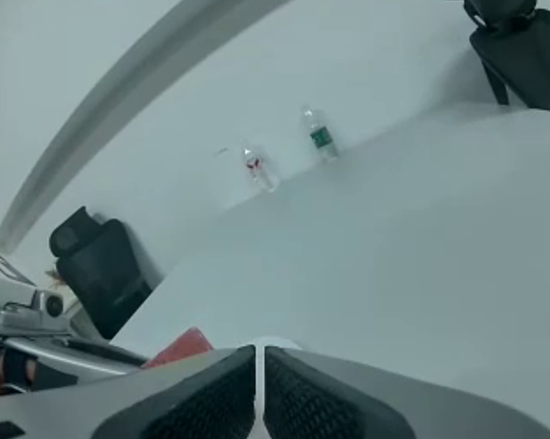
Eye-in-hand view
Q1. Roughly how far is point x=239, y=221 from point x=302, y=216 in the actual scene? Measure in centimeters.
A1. Somewhere around 31.2 centimeters.

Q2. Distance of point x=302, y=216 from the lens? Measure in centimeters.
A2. It's 57.8 centimeters away.

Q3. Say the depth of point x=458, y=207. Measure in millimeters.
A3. It's 303 millimeters away.

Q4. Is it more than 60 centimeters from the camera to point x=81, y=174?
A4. Yes

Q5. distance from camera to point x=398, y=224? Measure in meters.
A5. Depth: 0.346 meters.

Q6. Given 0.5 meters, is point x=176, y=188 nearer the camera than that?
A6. No

